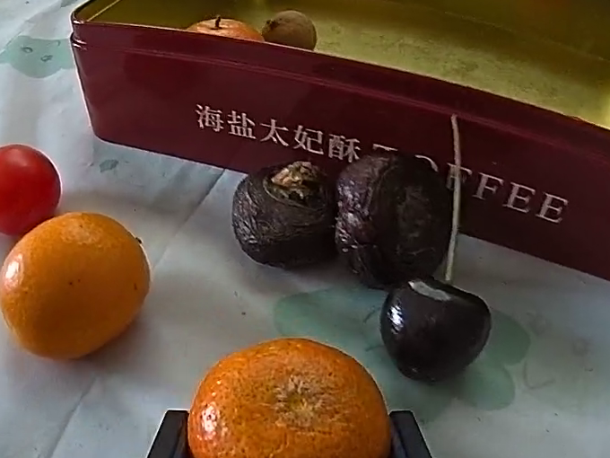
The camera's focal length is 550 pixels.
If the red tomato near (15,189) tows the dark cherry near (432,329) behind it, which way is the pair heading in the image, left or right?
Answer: left
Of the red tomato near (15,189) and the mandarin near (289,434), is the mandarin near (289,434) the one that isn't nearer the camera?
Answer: no
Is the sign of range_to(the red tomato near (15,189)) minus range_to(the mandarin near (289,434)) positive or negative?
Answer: positive
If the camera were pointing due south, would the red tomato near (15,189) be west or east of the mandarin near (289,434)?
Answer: east
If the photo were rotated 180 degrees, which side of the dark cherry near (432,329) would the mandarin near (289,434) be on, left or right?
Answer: right
